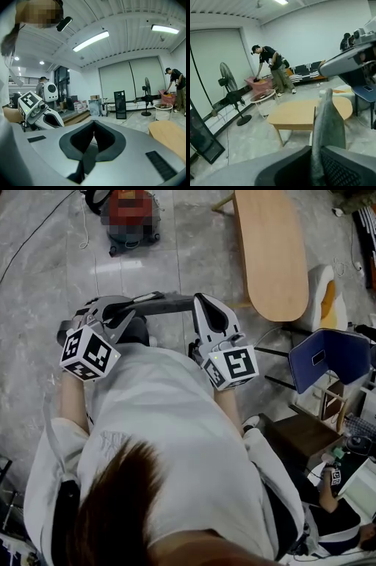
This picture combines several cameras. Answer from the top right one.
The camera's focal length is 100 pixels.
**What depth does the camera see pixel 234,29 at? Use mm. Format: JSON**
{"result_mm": 3192}

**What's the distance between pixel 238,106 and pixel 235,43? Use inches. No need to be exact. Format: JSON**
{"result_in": 82}

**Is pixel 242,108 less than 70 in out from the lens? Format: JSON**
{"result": false}

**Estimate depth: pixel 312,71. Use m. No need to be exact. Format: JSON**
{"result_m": 3.46}

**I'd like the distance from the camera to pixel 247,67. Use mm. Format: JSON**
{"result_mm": 3659}

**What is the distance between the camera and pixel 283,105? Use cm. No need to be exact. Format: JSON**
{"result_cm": 144}

